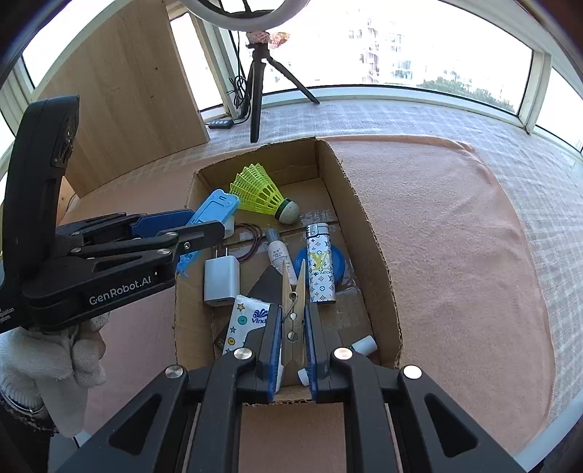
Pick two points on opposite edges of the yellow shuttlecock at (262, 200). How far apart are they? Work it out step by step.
True size ≈ 7.5 cm
Edge pixels: (238, 173), (283, 223)
Size in pixels = √((283 − 238)² + (223 − 173)²) = 67 px
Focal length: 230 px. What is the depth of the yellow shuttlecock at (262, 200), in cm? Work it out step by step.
Distance = focal length × true size / size in pixels = 230 × 7.5 / 67 = 25.7 cm
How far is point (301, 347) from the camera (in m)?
0.115
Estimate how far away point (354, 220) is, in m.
0.202
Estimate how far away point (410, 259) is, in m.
0.220
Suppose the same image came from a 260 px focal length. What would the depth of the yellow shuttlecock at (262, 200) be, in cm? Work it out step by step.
Distance = focal length × true size / size in pixels = 260 × 7.5 / 67 = 29.1 cm
